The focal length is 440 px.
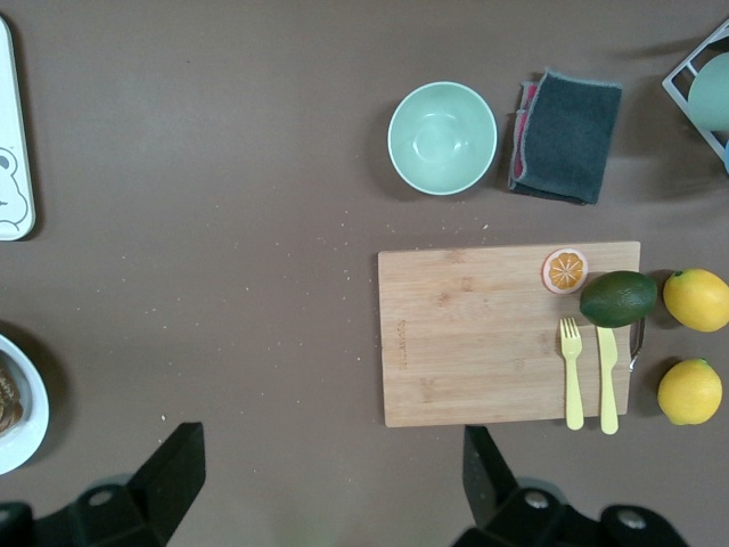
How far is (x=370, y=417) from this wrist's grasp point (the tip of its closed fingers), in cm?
46.3

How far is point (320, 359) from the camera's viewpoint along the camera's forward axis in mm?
590

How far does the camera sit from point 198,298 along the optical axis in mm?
574

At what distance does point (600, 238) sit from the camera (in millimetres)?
558

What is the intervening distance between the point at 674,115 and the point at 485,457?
583mm

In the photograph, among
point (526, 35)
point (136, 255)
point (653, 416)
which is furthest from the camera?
point (653, 416)

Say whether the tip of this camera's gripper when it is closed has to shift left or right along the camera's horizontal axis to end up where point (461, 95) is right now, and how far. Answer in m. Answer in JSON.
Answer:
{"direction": "right", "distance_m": 0.114}

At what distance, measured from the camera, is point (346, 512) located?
25.03 inches

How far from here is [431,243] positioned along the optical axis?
55.9 cm

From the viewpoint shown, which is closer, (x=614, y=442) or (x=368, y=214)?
(x=368, y=214)

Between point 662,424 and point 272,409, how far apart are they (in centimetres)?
54.1

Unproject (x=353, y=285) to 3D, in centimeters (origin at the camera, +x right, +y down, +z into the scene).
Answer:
(-1.8, 1.3, 57.0)

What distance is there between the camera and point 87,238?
0.559 meters

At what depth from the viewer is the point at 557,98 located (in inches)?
20.14

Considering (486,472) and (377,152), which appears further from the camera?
(377,152)

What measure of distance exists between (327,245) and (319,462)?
0.307 metres

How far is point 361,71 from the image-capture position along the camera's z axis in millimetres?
521

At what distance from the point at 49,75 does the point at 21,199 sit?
0.155 metres

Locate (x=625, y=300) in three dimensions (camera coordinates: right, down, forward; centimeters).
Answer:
(29.7, 2.9, 50.3)

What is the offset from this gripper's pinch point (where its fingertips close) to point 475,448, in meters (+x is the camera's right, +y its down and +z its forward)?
(0.043, -0.008, -0.034)

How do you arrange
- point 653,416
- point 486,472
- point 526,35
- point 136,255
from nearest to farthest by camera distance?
1. point 486,472
2. point 526,35
3. point 136,255
4. point 653,416

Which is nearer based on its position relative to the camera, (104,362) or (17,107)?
(17,107)

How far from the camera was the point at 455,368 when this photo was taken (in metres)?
0.577

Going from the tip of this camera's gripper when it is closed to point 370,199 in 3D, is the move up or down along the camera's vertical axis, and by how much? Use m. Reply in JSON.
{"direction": "up", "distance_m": 0.153}

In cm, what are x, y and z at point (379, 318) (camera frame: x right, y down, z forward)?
(1.6, 5.6, 57.8)

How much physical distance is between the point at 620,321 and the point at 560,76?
0.296m
